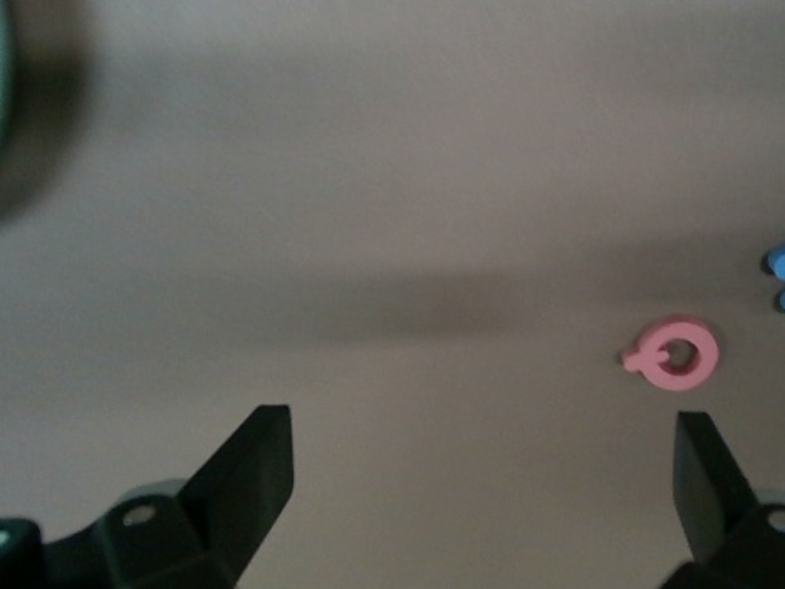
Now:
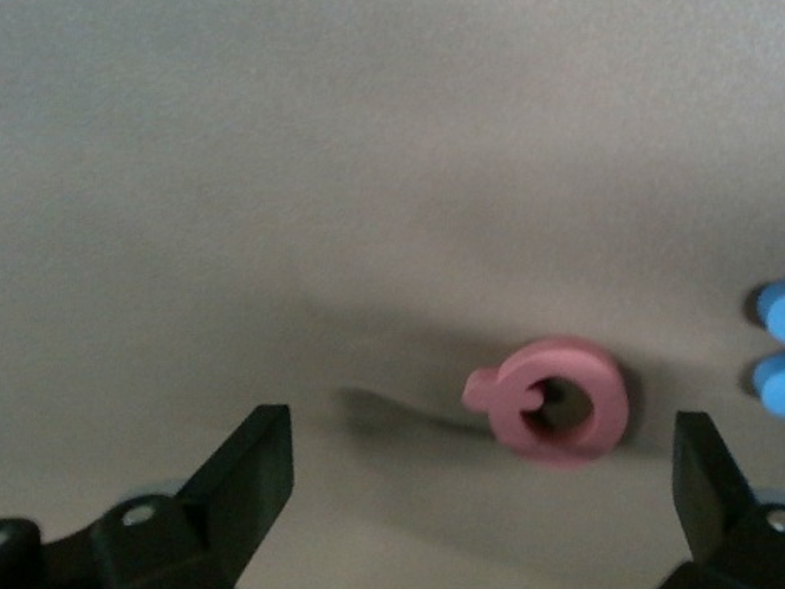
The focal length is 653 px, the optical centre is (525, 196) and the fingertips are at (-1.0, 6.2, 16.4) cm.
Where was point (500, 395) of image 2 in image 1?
[644, 358]
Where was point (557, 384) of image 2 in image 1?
[673, 342]
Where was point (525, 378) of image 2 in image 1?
[655, 345]
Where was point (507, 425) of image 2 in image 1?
[652, 373]
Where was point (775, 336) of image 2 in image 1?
[783, 279]
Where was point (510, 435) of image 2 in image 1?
[656, 378]
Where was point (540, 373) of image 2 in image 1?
[662, 339]
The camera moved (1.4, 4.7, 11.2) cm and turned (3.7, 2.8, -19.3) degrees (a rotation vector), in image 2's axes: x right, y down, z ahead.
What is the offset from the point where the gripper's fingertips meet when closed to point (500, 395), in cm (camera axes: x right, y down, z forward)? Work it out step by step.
In image 1: (644, 358)
Lens distortion: small
Without the rotation = (644, 358) rotated by (-3.7, -2.8, 19.3) degrees = (546, 427)
Shift in x = 546 − 500 = 46 px
Pixels from centre = 546 − 525 = 21 px
Depth = (focal length × move right − pixels from centre × move ahead) / shift = (653 × 1.4 − 21 × 11.2) / 46 = (914.2 − 235.2) / 46 = 679 / 46 = 14.8 cm
Right of the camera = (x − centre x) × depth / focal length = (500 − 525) × 14.8 / 653 = -0.6 cm
Down from the camera = (y − centre y) × depth / focal length = (395 − 196) × 14.8 / 653 = 4.5 cm
From the fingertips = (right, down, depth) − fingertips = (-0.6, 4.5, 14.8) − (-1.0, 6.2, 16.4) = (0.4, -1.7, -1.6) cm
If I closed now, would that point be between the fingertips? no
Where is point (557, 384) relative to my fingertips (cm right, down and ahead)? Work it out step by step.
In image 1: (673, 342)
Lens distortion: small
Without the rotation = (673, 342) rotated by (-3.7, -2.8, 19.3) degrees = (579, 421)
Shift in y = 421 − 384 = 37 px
Pixels from centre = 421 − 196 = 225 px
Depth = (focal length × move down − pixels from centre × move ahead) / shift = (653 × 4.7 − 225 × 11.2) / 37 = (3069.1 − 2520) / 37 = 549.1 / 37 = 14.8 cm
Right of the camera = (x − centre x) × depth / focal length = (557 − 525) × 14.8 / 653 = 0.7 cm
Down from the camera = (y − centre y) × depth / focal length = (384 − 196) × 14.8 / 653 = 4.3 cm
From the fingertips = (right, down, depth) − fingertips = (0.7, 4.3, 14.8) − (-1.0, 6.2, 16.4) = (1.7, -1.9, -1.6) cm
If I closed now, would that point be between the fingertips? no
